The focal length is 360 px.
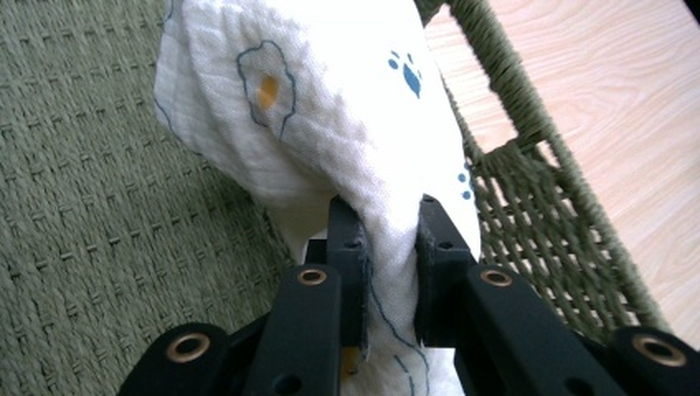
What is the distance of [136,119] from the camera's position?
0.695 ft

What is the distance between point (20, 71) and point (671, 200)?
1.817 ft

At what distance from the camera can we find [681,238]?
14.20 inches

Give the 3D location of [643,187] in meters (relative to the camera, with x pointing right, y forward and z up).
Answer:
(0.299, 0.363, 0.011)

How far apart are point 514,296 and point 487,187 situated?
0.15 m

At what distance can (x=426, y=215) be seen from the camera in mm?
90

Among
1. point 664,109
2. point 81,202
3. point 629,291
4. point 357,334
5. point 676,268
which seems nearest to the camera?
point 357,334

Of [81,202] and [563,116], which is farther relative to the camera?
[563,116]

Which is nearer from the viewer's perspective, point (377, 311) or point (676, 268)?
point (377, 311)

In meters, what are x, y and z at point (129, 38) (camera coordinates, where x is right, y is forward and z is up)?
(-0.139, 0.224, 0.101)

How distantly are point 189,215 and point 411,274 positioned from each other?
0.16 m

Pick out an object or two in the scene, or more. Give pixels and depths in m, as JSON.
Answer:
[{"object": "olive-green woven basket", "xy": [124, 248], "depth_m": 0.190}, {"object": "soft white printed cloth", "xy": [331, 124], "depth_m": 0.084}]

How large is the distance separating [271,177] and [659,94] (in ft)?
1.71

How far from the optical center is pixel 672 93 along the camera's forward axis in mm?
436

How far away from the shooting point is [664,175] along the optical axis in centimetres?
38.2

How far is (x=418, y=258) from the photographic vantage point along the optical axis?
86 mm

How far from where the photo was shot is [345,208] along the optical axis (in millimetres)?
92

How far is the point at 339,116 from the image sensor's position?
83mm
